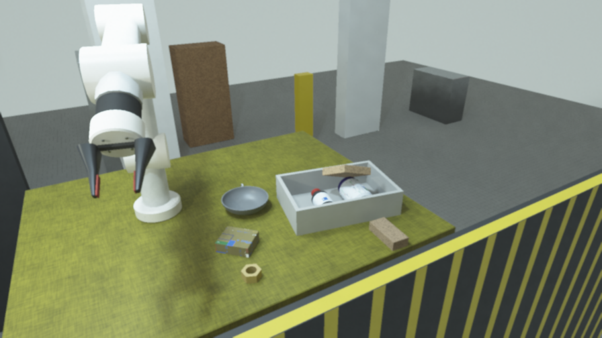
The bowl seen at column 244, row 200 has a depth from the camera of 112.4 cm.
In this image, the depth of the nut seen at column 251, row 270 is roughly 85.2 cm.
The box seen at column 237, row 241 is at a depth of 91.3 cm.
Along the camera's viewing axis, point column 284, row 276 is 84.5 cm out.
